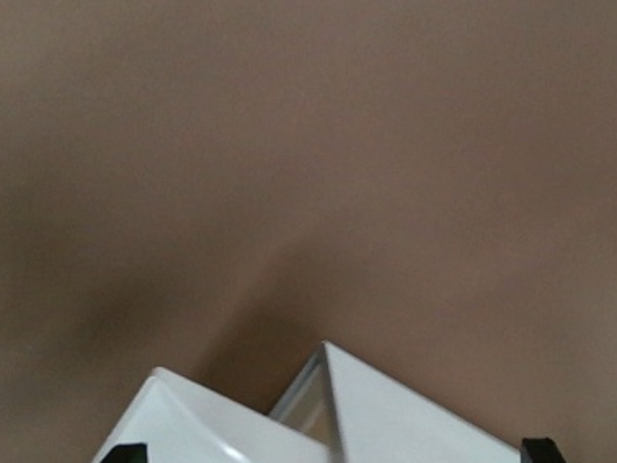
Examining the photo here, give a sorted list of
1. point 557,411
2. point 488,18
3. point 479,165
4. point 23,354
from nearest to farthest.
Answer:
point 488,18
point 479,165
point 23,354
point 557,411

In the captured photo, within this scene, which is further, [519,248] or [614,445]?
[614,445]

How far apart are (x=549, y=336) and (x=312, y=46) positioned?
36.0 cm

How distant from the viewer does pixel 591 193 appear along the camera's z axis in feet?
1.83

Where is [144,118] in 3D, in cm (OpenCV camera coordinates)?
(-12.9, -9.1, 51.9)

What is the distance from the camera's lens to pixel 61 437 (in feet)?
2.01

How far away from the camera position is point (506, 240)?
569mm

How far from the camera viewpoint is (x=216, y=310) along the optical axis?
578mm

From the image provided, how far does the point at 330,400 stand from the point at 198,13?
31.7cm

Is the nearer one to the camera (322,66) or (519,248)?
(322,66)

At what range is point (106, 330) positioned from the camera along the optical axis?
22.78 inches

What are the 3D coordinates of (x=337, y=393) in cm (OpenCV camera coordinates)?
(2.3, 12.8, 50.0)

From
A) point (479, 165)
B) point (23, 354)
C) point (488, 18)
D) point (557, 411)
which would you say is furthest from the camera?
point (557, 411)

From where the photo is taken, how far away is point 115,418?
23.98 inches

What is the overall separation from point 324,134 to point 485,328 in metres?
0.25

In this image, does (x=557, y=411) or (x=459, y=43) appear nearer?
(x=459, y=43)

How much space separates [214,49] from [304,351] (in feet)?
0.92

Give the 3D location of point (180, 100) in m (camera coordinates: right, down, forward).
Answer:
(-0.101, -0.105, 0.515)

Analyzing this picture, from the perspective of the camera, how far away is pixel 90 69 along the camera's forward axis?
1.655 ft

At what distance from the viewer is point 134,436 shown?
43.8 centimetres

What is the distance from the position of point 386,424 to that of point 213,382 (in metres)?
0.18

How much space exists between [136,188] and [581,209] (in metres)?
0.40

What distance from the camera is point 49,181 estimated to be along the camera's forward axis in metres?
0.53
